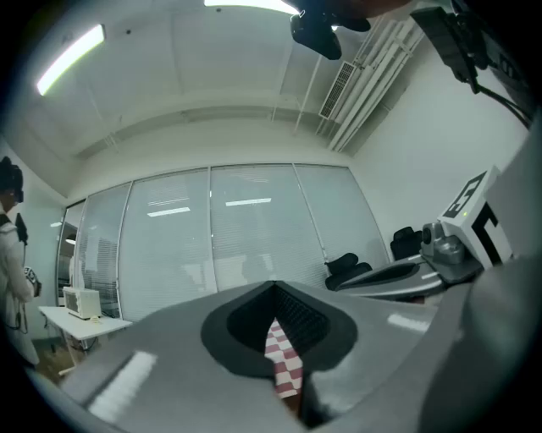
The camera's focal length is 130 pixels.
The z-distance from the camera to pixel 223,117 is 1.72 m.
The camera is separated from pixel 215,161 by 1.38 m.
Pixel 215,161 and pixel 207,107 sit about 1.07 m from each other.
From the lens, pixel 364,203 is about 1.65 m away.
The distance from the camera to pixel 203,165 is 1.32 m.
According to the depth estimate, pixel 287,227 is 1.25 m from the camera.
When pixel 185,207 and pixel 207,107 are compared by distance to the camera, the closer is pixel 185,207.
